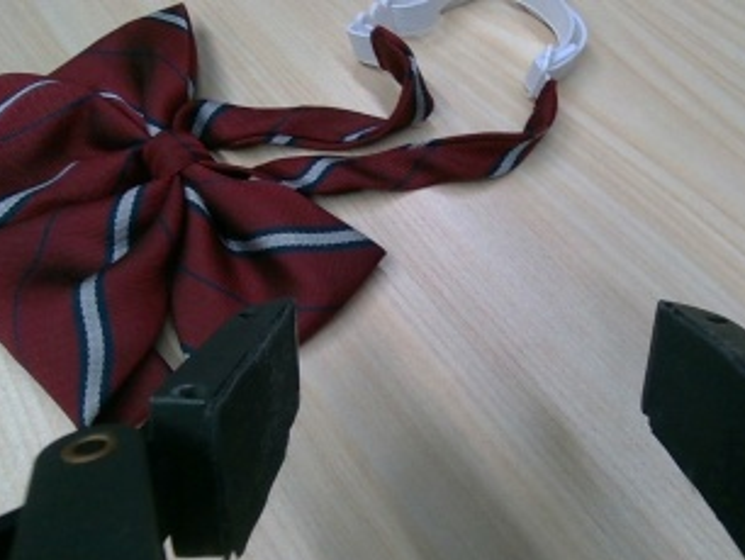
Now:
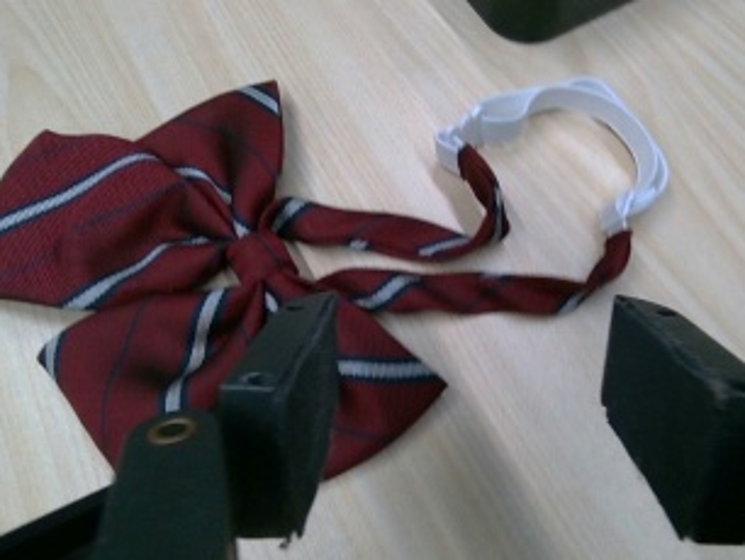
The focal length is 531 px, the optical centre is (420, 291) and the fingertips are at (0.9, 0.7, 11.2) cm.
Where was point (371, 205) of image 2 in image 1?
[289, 103]
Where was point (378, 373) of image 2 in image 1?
[310, 243]
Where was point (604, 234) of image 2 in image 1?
[531, 99]
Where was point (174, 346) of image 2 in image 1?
[89, 249]
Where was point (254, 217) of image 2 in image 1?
[168, 117]
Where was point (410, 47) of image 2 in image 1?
out of view
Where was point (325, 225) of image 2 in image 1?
[243, 123]
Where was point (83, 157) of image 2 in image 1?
out of view
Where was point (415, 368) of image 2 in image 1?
[349, 236]
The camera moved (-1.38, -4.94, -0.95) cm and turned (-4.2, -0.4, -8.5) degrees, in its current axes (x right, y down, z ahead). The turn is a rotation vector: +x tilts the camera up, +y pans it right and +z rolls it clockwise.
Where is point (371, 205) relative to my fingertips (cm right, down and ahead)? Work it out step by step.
Match in image 1: (289, 103)
Lens distortion: small
With the camera's turn undone = (289, 103) rotated by (4.2, 0.4, 8.5) degrees = (322, 41)
Parallax in y = 41 − 205 = -164 px
Pixels from centre = 41 − 291 = -250 px
Depth = (focal length × move down − pixels from centre × move ahead) ÷ parallax = (531 × (-4.94) − (-250) × (-0.95)) ÷ (-164) = (-2623.14 − 237.5) ÷ (-164) = -2860.64 ÷ (-164) = 17.4 cm
Right of the camera = (x − centre x) × depth ÷ focal length = (371 − 420) × 17.4 ÷ 531 = -1.6 cm
Down from the camera = (y − centre y) × depth ÷ focal length = (205 − 291) × 17.4 ÷ 531 = -2.8 cm
From the fingertips = (right, down, depth) − fingertips = (-1.6, -2.8, 17.4) − (0.9, 0.7, 11.2) = (-2.5, -3.5, 6.2) cm
Would closing now pinch that exact spot? no
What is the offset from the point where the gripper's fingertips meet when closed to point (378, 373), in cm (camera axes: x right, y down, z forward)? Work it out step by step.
Match in image 1: (310, 243)
Lens distortion: small
With the camera's turn undone = (310, 243) rotated by (4.2, 0.4, 8.5) degrees = (324, 188)
Parallax in y = 188 − 373 = -185 px
Pixels from centre = 188 − 291 = -103 px
Depth = (focal length × move down − pixels from centre × move ahead) ÷ parallax = (531 × (-4.94) − (-103) × (-0.95)) ÷ (-185) = (-2623.14 − 97.85) ÷ (-185) = -2720.99 ÷ (-185) = 14.7 cm
Right of the camera = (x − centre x) × depth ÷ focal length = (378 − 420) × 14.7 ÷ 531 = -1.2 cm
Down from the camera = (y − centre y) × depth ÷ focal length = (373 − 291) × 14.7 ÷ 531 = 2.3 cm
From the fingertips = (right, down, depth) − fingertips = (-1.2, 2.3, 14.7) − (0.9, 0.7, 11.2) = (-2.1, 1.6, 3.5) cm
Would closing now pinch that exact spot? no
